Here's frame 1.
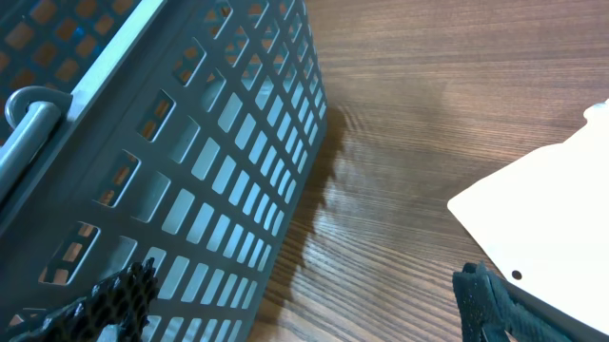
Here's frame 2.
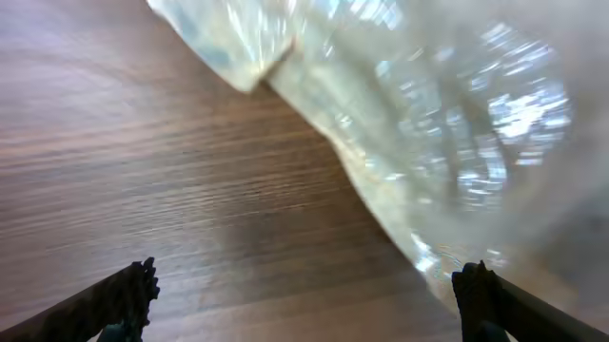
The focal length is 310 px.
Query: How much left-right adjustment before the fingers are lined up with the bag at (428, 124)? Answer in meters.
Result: Close to 0.056 metres right.
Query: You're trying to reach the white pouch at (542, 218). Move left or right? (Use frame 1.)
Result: For the white pouch at (542, 218), it's right.
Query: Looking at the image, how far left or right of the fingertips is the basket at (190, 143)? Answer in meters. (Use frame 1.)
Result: Roughly 0.067 metres left for the basket at (190, 143).
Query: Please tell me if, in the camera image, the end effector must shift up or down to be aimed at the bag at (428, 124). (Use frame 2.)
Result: Up, in the image.
